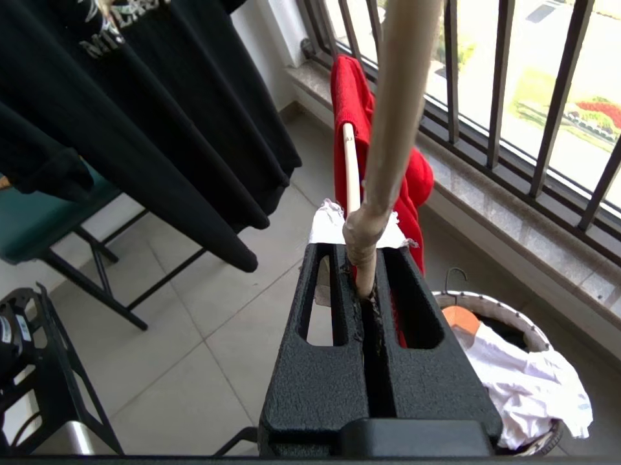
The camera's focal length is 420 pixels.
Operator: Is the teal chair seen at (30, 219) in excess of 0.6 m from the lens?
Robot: Yes.
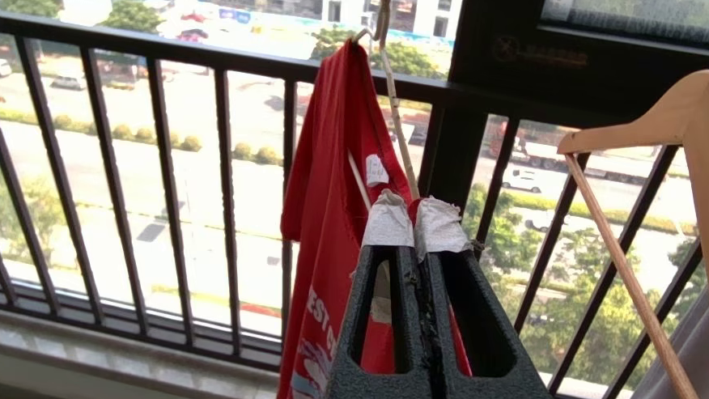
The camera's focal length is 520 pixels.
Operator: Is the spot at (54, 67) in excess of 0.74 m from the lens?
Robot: Yes.
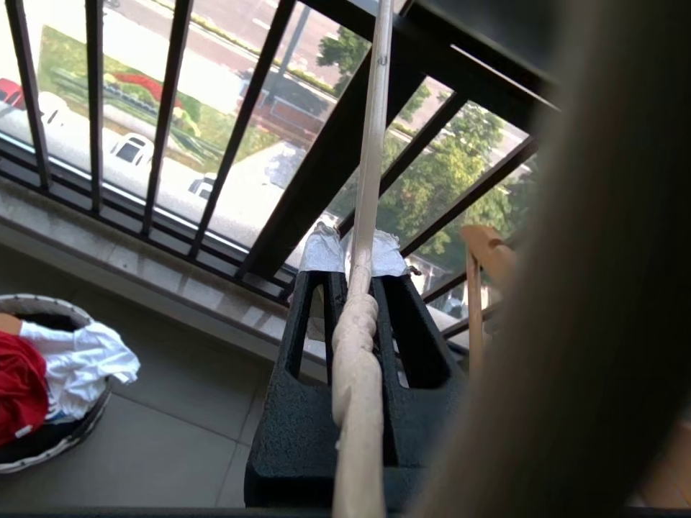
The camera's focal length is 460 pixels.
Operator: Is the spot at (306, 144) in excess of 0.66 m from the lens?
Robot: Yes.
